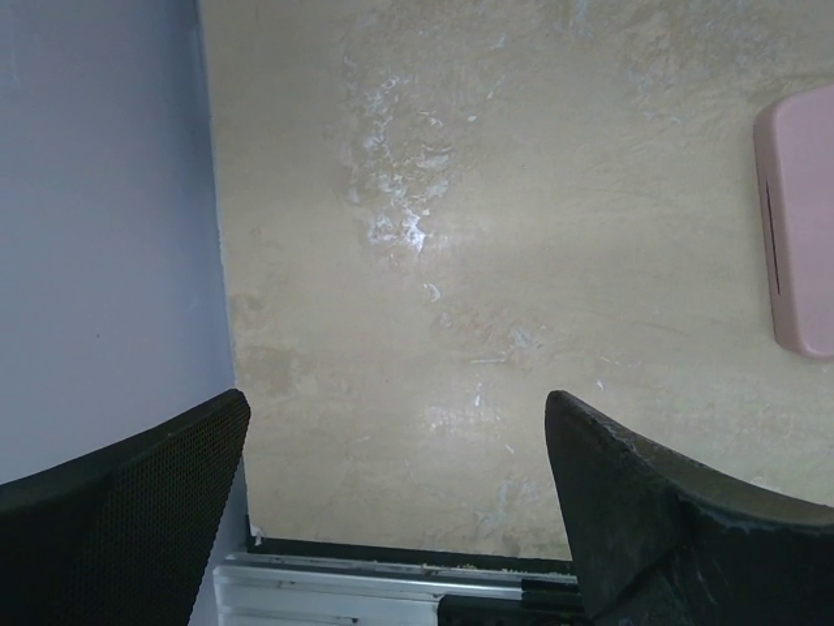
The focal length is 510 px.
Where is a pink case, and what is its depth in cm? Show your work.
Location: (795, 129)
Edge pixels: (794, 95), (794, 350)
Apparent span = 350 - 95 = 255 px
Physical span ~ 15.4 cm
Depth = focal length * physical span / apparent span = 510 * 15.4 / 255 = 30.8 cm
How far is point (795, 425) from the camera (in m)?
0.35
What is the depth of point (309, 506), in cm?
42.4
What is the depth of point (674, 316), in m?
0.35
